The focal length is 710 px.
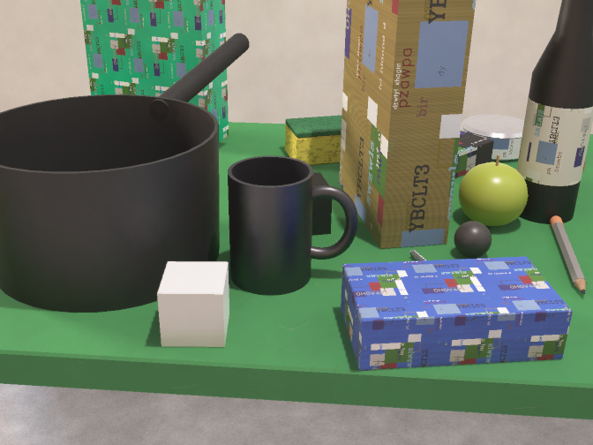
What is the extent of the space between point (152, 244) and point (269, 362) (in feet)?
0.42

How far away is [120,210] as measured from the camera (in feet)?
1.66

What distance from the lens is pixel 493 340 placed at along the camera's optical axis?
480 millimetres

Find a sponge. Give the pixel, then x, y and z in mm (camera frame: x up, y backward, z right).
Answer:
(314, 139), at (95, -808, 21)

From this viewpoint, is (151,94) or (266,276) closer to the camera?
(266,276)

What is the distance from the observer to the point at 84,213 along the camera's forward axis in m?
0.50

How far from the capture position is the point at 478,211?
66.0 cm

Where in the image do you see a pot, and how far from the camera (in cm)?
(105, 213), 50.3 cm

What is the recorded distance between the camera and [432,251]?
2.087 ft

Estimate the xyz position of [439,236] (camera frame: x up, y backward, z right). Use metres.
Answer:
(-0.012, -0.643, 0.129)

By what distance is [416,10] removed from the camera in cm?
55.0

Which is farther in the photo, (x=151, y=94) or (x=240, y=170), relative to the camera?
(x=151, y=94)

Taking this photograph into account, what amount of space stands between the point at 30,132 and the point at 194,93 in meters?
0.16

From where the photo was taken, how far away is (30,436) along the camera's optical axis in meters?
1.31

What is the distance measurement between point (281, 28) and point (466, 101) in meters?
0.33

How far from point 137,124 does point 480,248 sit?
33.6cm

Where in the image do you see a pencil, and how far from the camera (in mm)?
(568, 253), 614 mm

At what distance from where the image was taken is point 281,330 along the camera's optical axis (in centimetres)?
52.0

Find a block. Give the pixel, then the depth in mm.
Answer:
[194, 304], 484 mm

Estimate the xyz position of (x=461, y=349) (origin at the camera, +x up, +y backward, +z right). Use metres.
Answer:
(-0.085, -0.480, 0.112)

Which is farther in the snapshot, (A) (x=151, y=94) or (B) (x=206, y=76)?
(A) (x=151, y=94)
